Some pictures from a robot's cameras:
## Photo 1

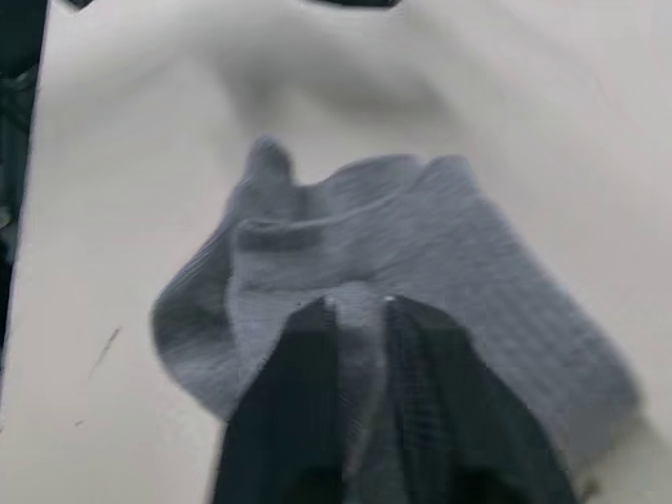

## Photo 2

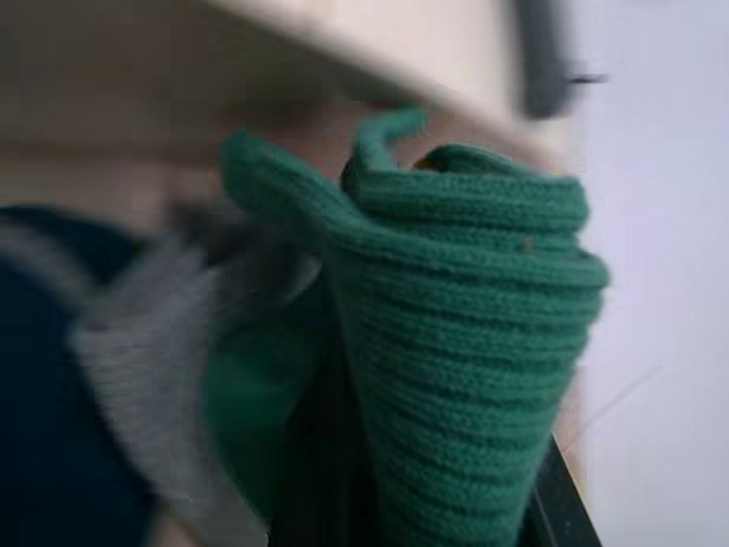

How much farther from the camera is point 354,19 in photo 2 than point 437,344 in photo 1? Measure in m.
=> 0.155 meters.
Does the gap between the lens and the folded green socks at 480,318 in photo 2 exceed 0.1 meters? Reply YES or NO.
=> NO.
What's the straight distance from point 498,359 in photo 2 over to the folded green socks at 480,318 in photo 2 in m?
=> 0.005 meters.
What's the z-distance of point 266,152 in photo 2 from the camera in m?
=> 0.067 meters.
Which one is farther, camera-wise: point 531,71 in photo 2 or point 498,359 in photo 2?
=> Point 531,71 in photo 2.
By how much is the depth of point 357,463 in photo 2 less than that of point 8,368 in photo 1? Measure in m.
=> 0.135 meters.
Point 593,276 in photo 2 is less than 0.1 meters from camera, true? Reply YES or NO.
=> YES.
